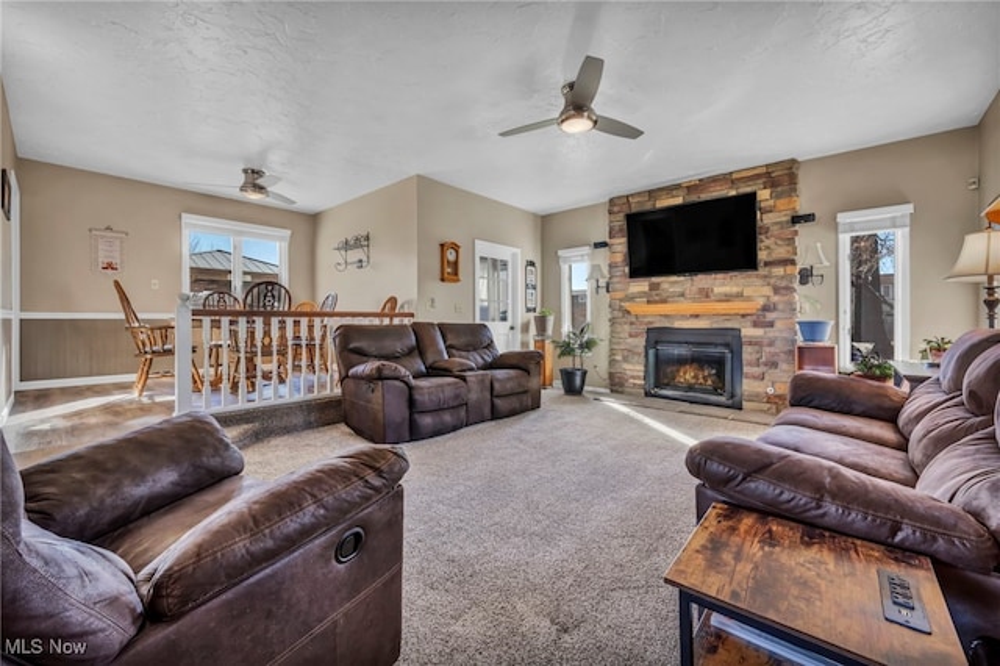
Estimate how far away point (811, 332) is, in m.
4.18
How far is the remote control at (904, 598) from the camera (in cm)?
78.7
